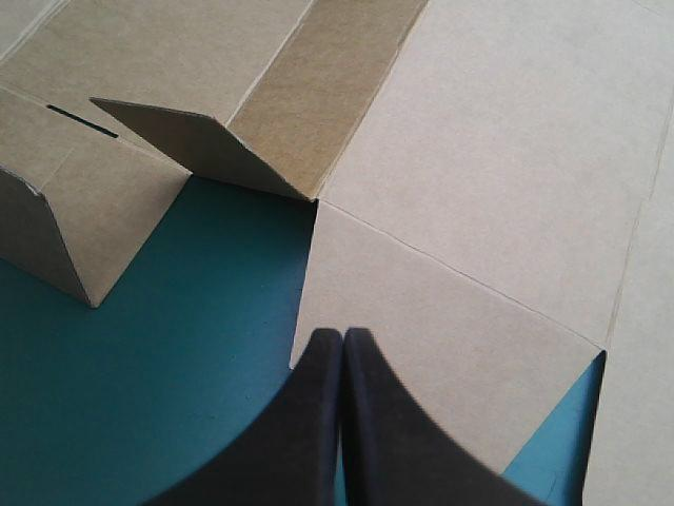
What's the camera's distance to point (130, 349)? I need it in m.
0.290
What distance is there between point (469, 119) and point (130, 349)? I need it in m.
0.265
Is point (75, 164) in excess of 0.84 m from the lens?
no
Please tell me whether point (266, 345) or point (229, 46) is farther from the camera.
point (229, 46)
